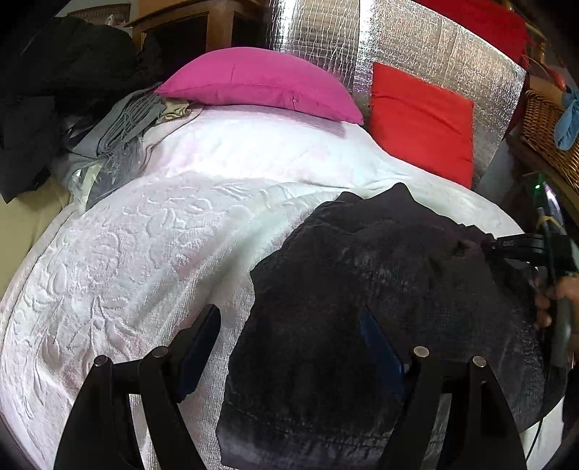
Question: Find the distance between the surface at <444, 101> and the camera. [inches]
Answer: 19.0 in.

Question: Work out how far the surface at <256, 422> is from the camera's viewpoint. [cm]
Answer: 9.3 cm.

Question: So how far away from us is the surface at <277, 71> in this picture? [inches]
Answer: 11.8 in.

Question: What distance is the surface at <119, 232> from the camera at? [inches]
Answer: 9.6 in.

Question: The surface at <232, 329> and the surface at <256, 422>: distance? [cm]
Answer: 9.3 cm.

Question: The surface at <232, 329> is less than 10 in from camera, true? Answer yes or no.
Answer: Yes.

